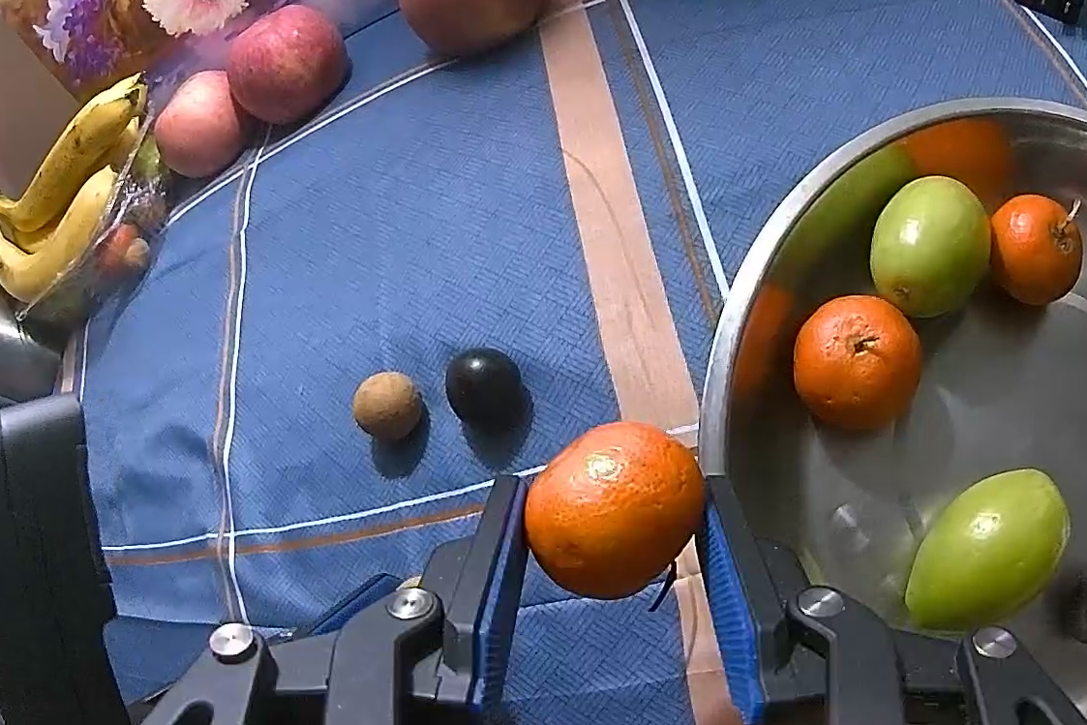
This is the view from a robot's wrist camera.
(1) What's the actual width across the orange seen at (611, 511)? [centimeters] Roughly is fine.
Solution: 3 centimeters
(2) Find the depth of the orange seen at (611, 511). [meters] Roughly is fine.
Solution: 0.10 meters
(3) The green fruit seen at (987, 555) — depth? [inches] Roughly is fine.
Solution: 5 inches
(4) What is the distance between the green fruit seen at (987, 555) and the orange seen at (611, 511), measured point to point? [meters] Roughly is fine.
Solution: 0.10 meters
